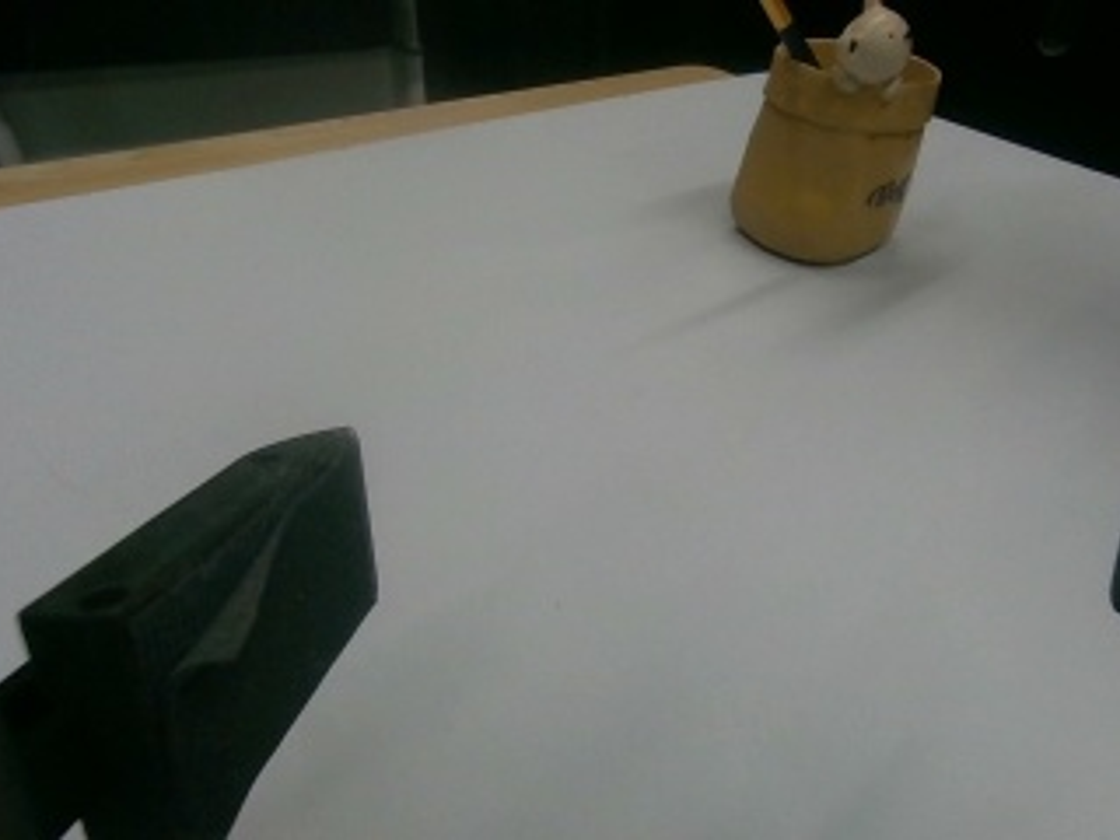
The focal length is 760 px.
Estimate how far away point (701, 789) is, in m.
0.152
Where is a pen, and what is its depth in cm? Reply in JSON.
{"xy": [792, 43], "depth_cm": 30.1}
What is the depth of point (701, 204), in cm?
38.2
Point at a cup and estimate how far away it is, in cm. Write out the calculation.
Position in the image: (820, 183)
Opposite edges: (755, 128), (913, 176)
Size in the image = √((913 - 755)² + (176 - 128)²) = 165 px
Real size ≈ 7.2 cm
Distance = focal length × real size / size in the image = 760 × 7.2 / 165 = 33.2 cm
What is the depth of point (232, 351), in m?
0.244
